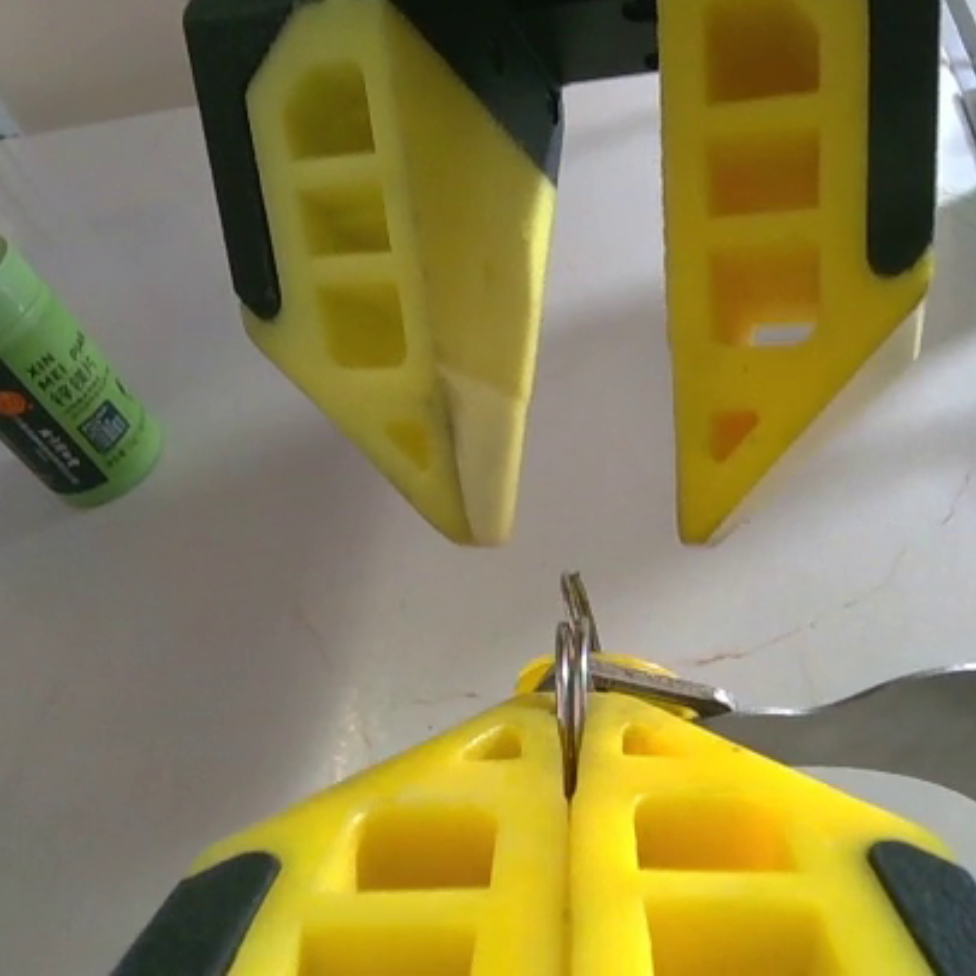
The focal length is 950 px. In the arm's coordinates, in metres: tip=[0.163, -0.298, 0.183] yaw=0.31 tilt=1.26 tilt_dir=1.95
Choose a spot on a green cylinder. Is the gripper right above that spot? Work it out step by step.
Green cylinder: pixel (20, 371)
Where the gripper would land: below the picture
Error right in the picture ≈ -0.228 m
Error up in the picture ≈ 0.213 m
Picture right, in the arm's axes = (cos(yaw), sin(yaw)) = (cos(0.31), sin(0.31)) = (0.952, 0.305)
Picture up, in the arm's axes = (-sin(yaw), cos(yaw)) = (-0.305, 0.952)
Move = error right × picture right + error up × picture up = -0.228 × (0.952, 0.305) + 0.213 × (-0.305, 0.952) = (-0.282, 0.133) m
Target = tip + move = (0.163, -0.298) + (-0.282, 0.133) = (-0.119, -0.165) m
Distance to move = √((-0.282)² + 0.133²) = 0.312 m
Lined up (within 0.02 m)? 0.312 ≥ 0.02, so no
